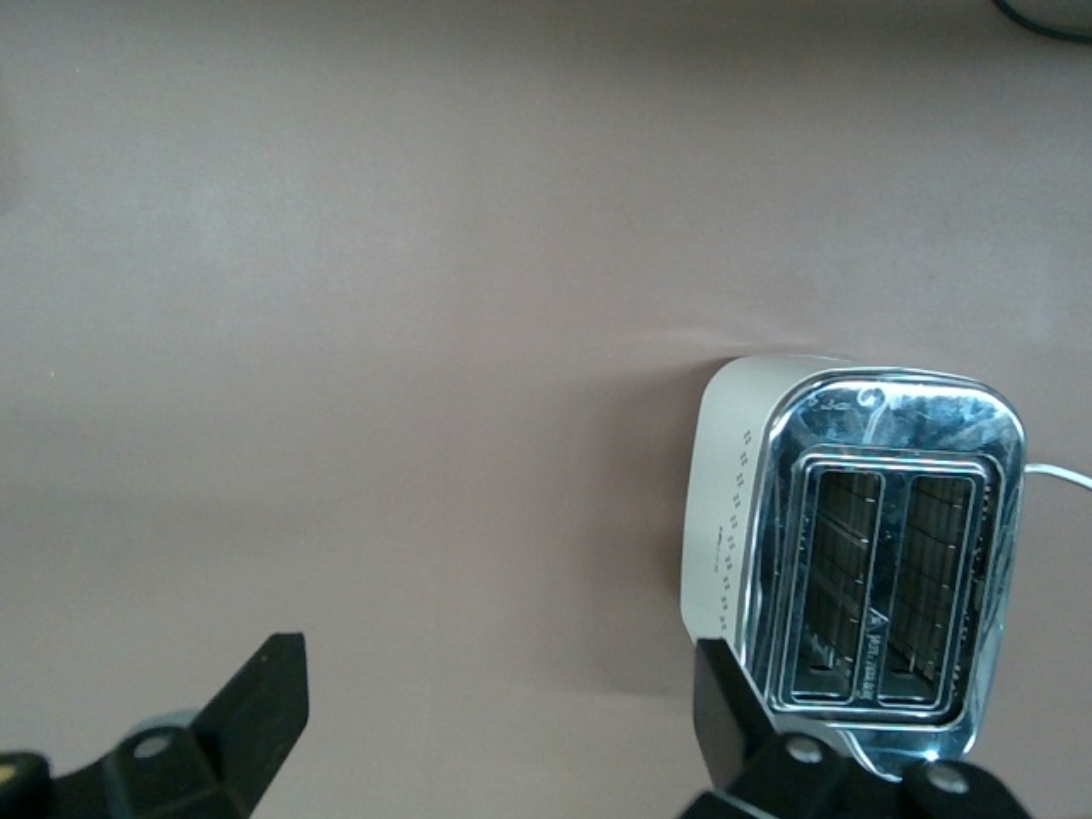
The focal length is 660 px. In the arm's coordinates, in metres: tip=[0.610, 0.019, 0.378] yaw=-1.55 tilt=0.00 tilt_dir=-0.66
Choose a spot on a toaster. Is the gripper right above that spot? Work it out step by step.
Toaster: at (855, 490)
Going straight down, the gripper lands at: (531, 432)
Offset right in the picture ~ 0.190 m
Offset up in the picture ~ -0.012 m
Picture right, in the arm's axes = (cos(yaw), sin(yaw)) = (cos(-1.55), sin(-1.55)) = (0.021, -1.000)
Picture up, in the arm's axes = (-sin(yaw), cos(yaw)) = (1.000, 0.021)
Move = offset right * picture right + offset up * picture up = 0.190 * (0.021, -1.000) + (-0.012) * (1.000, 0.021) = (-0.008, -0.190) m
Goal = tip + move = (0.610, 0.019) + (-0.008, -0.190) = (0.602, -0.171) m
Distance to move = sqrt((-0.008)**2 + (-0.190)**2) = 0.190 m
Lined up (within 0.02 m)? 0.190 >= 0.02, so no
